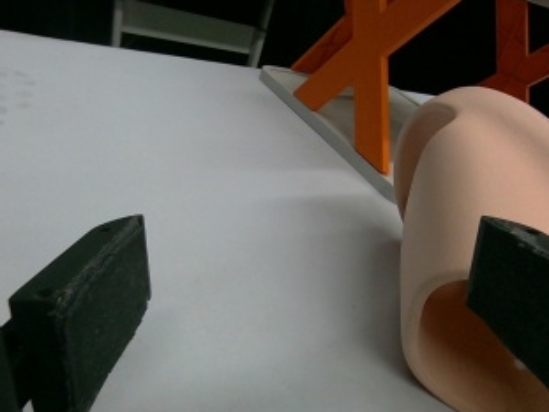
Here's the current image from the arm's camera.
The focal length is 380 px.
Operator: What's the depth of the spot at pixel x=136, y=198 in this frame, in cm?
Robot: Around 20.2 cm.
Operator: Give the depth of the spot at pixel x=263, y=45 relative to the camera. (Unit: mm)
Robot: It's about 2327 mm away.
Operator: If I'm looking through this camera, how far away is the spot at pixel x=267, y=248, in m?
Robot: It's 0.206 m away.
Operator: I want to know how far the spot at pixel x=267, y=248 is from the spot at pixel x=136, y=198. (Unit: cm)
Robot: Estimated: 7.4 cm.
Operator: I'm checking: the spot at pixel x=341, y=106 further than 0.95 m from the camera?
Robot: no
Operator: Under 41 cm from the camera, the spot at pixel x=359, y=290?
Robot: yes
